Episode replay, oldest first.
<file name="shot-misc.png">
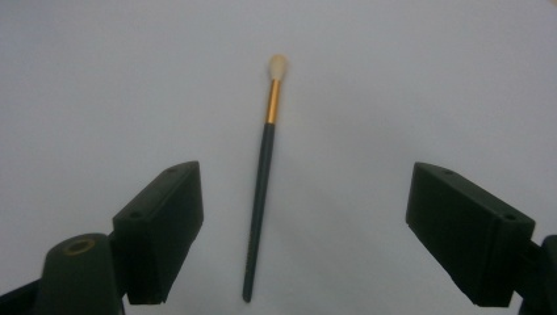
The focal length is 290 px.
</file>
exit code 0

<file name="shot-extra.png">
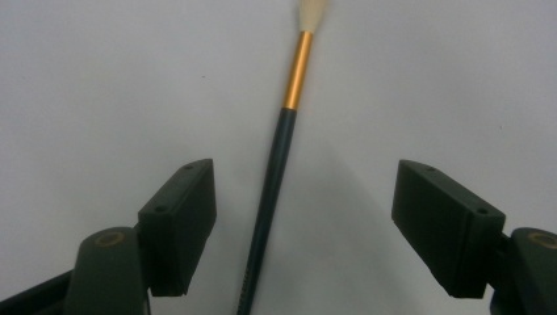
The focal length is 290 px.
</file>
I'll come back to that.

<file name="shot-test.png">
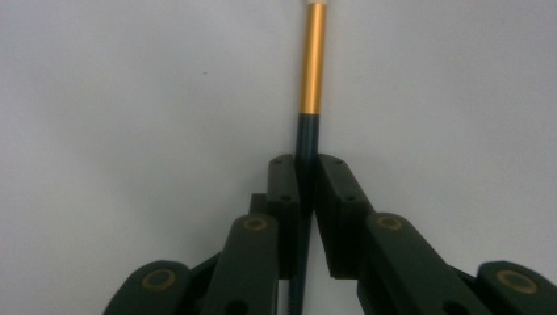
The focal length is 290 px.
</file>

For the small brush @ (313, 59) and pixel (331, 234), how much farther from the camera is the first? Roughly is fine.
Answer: 1 inch
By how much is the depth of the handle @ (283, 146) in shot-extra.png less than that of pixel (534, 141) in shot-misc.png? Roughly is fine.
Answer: 3 inches
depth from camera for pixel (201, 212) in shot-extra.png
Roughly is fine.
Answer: 3 inches
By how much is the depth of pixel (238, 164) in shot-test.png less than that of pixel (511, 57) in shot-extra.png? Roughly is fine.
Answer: 1 inch
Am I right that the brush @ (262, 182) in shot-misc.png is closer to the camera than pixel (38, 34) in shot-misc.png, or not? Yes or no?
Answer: yes
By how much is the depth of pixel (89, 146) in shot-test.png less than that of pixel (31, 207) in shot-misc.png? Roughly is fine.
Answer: 2 inches
